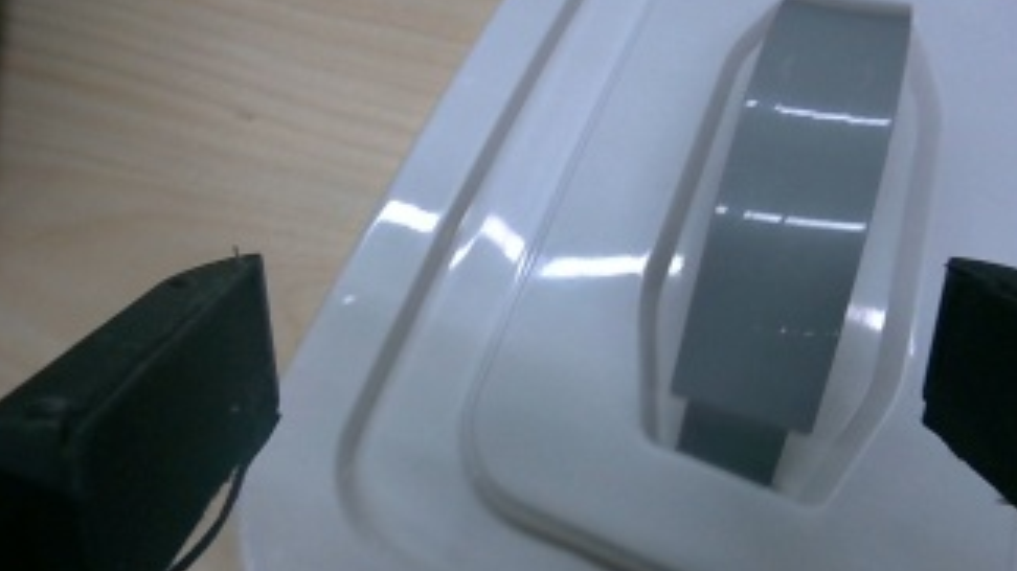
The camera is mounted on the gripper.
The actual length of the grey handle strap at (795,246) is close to 9.4 centimeters.
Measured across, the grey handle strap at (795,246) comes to 2.4 centimeters.
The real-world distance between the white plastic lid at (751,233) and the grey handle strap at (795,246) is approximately 0.7 centimeters.
